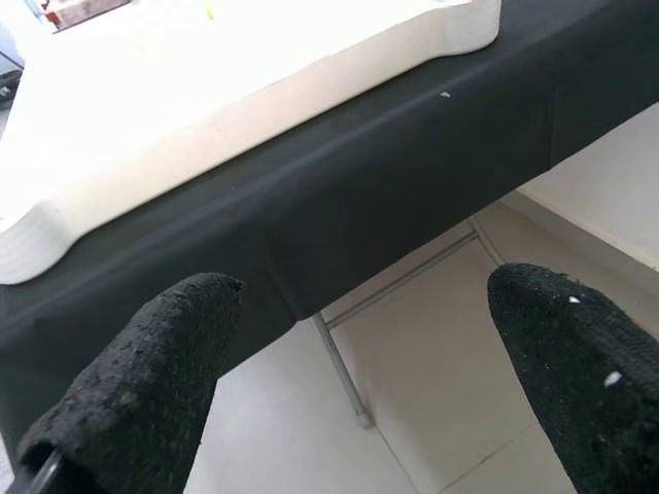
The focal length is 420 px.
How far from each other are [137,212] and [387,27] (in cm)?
20.6

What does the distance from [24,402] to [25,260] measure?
0.08 metres

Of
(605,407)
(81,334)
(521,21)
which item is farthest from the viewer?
(521,21)

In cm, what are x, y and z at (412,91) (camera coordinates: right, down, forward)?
(5.2, -10.3, 27.6)

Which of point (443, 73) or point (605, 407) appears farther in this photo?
point (443, 73)

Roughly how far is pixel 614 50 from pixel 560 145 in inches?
2.64

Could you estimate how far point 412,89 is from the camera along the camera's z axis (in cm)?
27.8

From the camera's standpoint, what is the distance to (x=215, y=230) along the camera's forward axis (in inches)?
9.66

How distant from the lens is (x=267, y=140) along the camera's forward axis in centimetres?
28.7

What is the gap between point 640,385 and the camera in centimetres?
5.8

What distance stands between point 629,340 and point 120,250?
0.801 ft

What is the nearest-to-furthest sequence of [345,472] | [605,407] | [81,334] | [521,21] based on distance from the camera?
[605,407]
[81,334]
[521,21]
[345,472]

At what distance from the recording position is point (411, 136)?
258 millimetres

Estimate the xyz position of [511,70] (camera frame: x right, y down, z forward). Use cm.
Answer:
(11.4, -11.4, 26.8)

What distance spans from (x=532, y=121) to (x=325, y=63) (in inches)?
5.77

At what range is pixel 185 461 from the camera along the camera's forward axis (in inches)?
2.74

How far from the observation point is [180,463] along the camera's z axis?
0.07 meters

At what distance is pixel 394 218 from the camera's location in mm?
280

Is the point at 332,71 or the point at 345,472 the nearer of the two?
the point at 332,71

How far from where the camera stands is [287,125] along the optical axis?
0.936 feet

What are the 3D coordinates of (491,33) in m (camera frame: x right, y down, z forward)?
(0.105, -0.143, 0.278)
